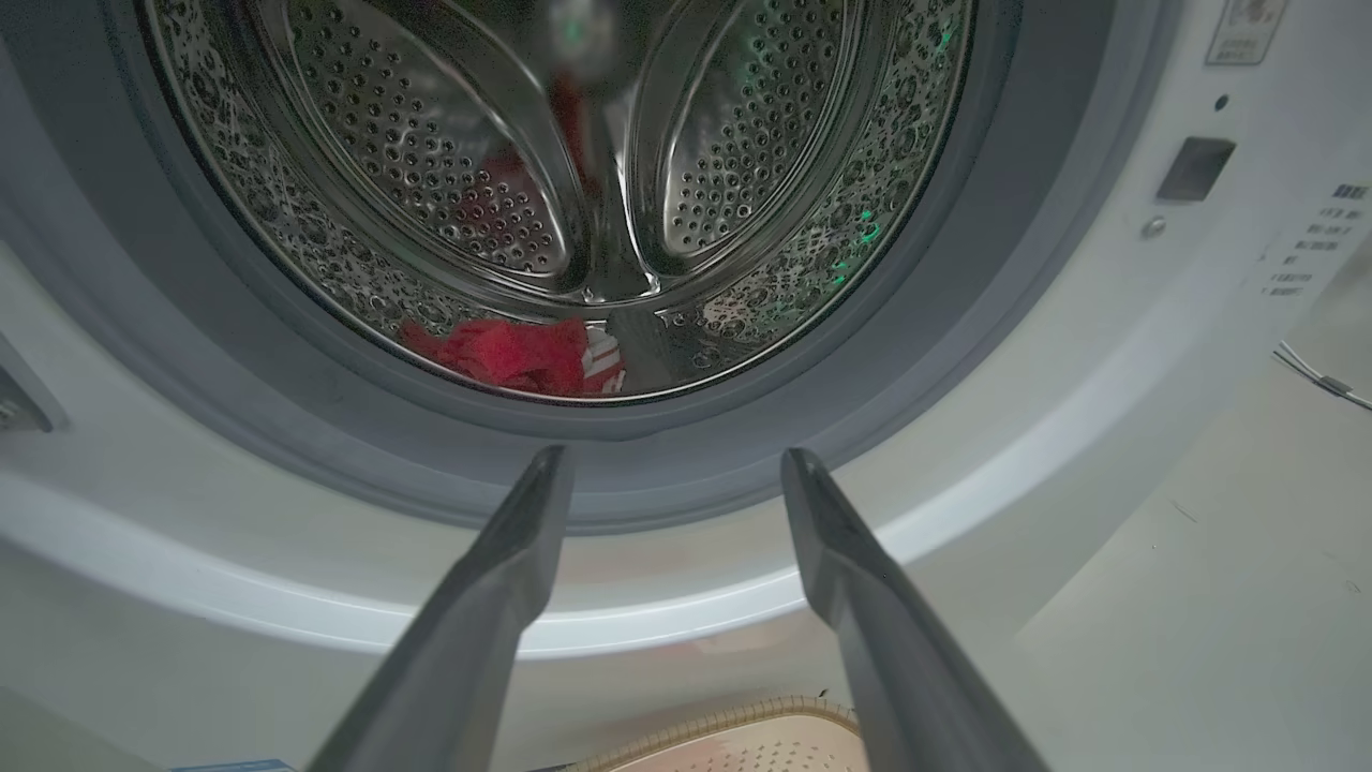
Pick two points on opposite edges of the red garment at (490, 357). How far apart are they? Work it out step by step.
Actual span ≈ 7.7 cm
Endpoints: (424, 357), (582, 357)
Apparent span = 582 - 424 = 158 px
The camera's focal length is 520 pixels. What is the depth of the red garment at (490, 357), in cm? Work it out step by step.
Distance from the camera = focal length * actual span / apparent span = 520 * 7.7 / 158 = 25.3 cm
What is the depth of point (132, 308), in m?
0.132
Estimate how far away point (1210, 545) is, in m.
0.601
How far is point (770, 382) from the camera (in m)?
0.246
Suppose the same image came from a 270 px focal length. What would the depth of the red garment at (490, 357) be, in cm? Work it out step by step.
Distance from the camera = focal length * actual span / apparent span = 270 * 7.7 / 158 = 13.2 cm
